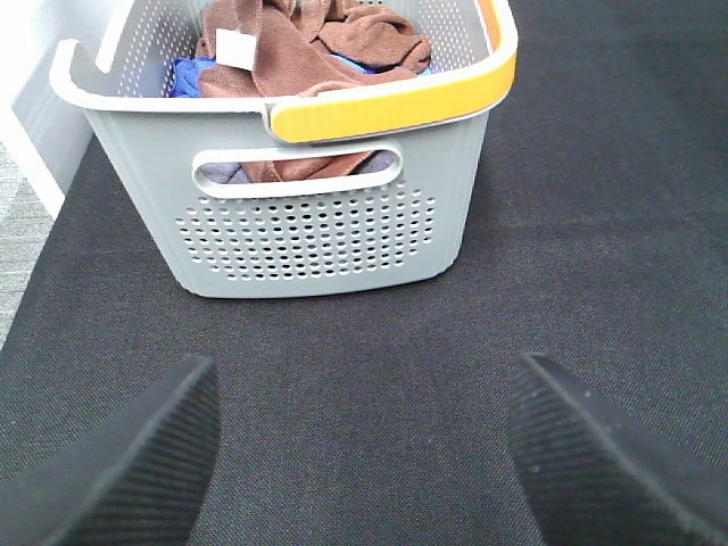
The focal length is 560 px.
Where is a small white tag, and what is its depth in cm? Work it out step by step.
Pixel: (237, 48)
Opposite edges: (216, 46), (256, 53)
Span in pixels = √((256 - 216)² + (53 - 46)²) = 41 px
True span ≈ 3.3 cm
Distance = focal length · true span / span in pixels = 560 · 3.3 / 41 = 45.1 cm
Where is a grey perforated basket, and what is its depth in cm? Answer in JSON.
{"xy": [320, 228], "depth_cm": 37.2}
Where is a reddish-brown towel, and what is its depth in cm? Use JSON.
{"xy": [313, 51], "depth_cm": 50.1}
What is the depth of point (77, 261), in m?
0.474
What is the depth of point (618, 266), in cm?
45.2
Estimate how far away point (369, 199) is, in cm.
35.6
